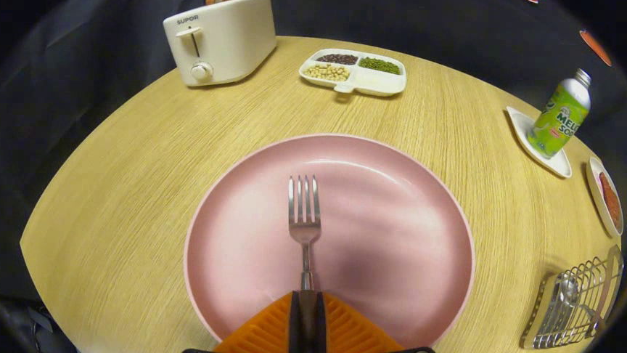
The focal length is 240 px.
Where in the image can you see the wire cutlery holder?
(575, 303)

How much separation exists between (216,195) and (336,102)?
0.205 m

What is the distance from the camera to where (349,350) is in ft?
0.232

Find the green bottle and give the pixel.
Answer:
[558,115]

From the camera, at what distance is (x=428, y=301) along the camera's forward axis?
5.06 inches

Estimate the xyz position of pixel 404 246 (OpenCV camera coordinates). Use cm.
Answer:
(6.8, 5.8, 16.0)

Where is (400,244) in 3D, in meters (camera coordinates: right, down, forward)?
(0.065, 0.056, 0.162)

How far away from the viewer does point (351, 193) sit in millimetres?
191

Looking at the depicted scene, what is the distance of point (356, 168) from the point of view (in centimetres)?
20.6

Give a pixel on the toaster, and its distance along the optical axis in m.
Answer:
(220, 38), 0.247 m

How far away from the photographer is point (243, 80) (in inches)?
13.43

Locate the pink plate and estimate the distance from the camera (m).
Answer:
[390, 219], 0.175 m

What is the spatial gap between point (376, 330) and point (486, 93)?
50.7cm

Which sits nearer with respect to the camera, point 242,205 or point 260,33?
point 242,205

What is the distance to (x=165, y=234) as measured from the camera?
0.568ft

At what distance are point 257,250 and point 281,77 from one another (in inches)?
12.00

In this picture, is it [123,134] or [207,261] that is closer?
[207,261]

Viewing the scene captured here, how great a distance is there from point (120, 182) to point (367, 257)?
280 millimetres

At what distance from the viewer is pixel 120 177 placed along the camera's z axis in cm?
21.9

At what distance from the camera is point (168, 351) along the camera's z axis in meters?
0.105

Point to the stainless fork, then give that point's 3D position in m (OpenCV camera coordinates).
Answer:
[304,219], at (-0.007, 0.037, 0.175)

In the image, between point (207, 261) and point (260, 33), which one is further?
point (260, 33)
